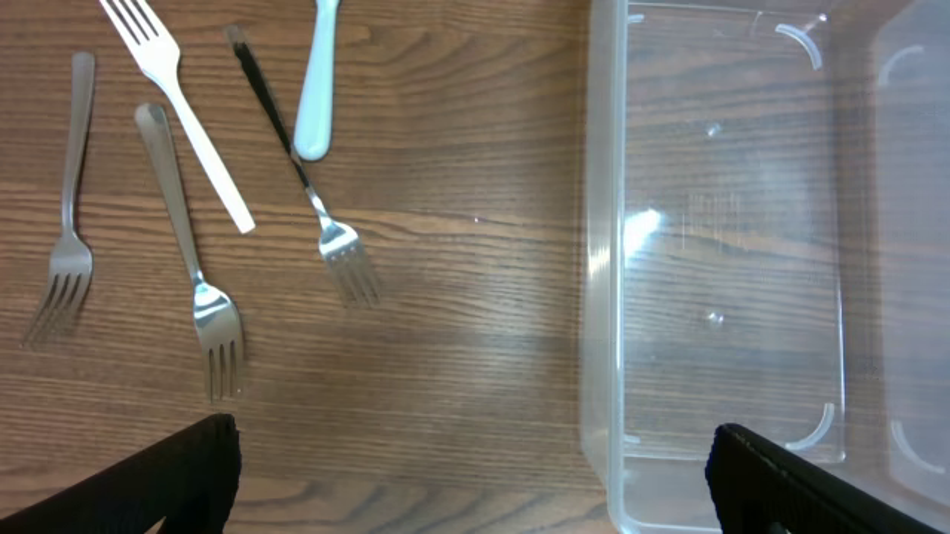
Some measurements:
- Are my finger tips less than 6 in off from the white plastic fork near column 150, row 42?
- Nope.
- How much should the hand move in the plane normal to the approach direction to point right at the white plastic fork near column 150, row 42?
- Left by 8.1 in, up by 2.7 in.
